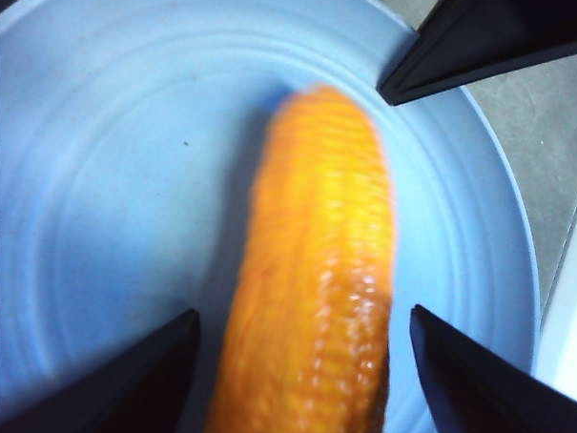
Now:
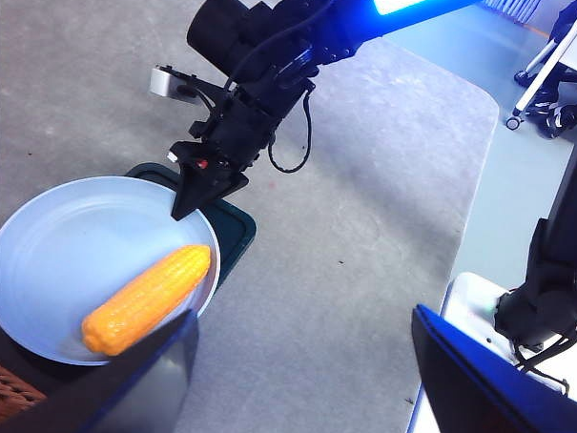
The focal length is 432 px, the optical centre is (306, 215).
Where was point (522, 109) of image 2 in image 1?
out of view
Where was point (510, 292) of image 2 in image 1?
out of view
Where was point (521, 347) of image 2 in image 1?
out of view
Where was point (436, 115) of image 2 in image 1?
out of view
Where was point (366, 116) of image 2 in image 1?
out of view
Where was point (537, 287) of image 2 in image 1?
out of view
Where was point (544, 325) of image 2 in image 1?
out of view
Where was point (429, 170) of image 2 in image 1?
out of view
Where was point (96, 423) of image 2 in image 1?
on the gripper
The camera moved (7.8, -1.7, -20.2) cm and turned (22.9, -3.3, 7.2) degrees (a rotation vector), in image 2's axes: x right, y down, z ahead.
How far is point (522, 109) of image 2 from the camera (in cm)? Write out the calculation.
Match in image 1: out of view, so can't triangulate
Depth ≈ 232.6 cm
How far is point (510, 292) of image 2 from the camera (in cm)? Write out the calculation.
Match in image 1: out of view, so can't triangulate
Depth ≈ 52.4 cm
